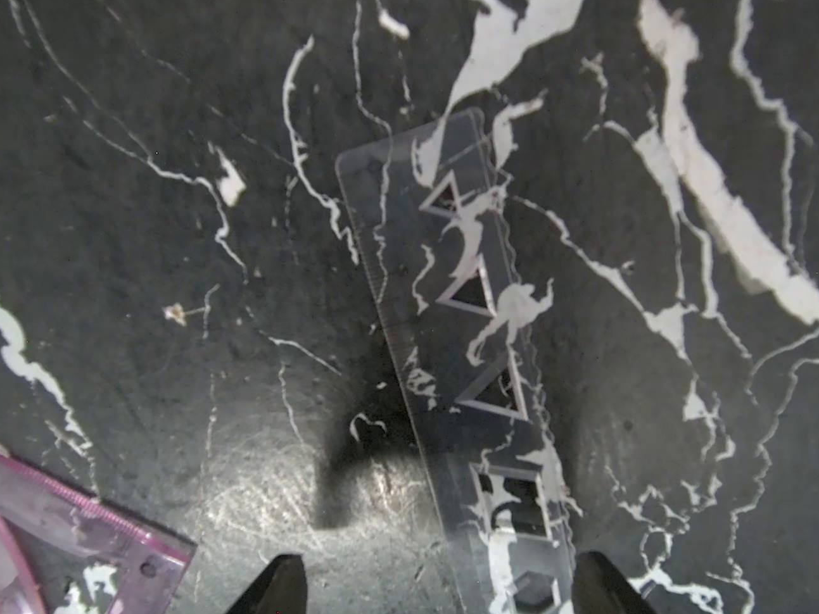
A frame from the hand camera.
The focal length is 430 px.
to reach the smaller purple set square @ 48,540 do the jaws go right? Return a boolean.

False

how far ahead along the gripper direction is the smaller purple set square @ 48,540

The smaller purple set square @ 48,540: 11 millimetres.

